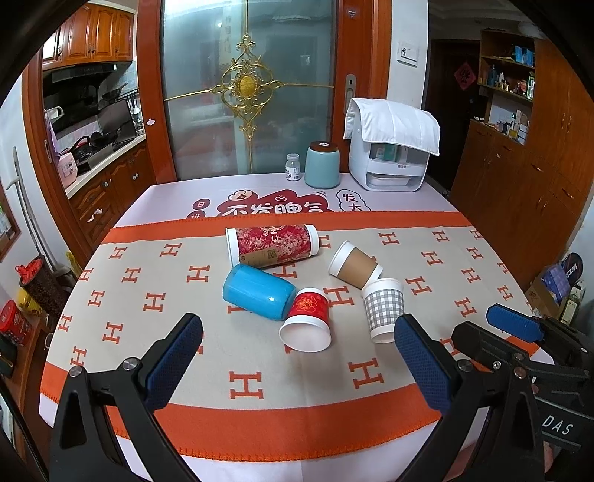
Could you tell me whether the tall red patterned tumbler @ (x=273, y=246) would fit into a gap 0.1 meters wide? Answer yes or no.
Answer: Yes
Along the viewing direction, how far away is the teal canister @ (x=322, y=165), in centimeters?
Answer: Approximately 66.3 centimeters
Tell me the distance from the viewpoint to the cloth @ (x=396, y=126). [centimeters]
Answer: Approximately 55.6 centimeters
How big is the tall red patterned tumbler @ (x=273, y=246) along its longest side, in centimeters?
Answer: Approximately 17.3 centimeters
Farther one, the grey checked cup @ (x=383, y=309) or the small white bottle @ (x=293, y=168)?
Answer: The small white bottle
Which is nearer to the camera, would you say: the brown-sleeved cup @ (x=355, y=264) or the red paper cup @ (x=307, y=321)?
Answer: The red paper cup
